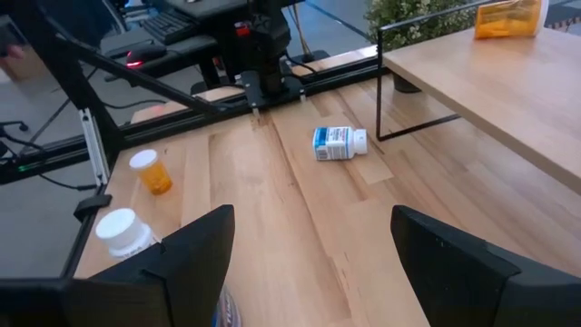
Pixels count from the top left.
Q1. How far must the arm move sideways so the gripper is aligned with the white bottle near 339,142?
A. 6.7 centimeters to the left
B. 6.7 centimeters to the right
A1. B

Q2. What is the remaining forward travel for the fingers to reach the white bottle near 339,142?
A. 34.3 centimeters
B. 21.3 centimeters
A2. A

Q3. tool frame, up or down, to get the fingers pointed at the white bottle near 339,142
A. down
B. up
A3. A

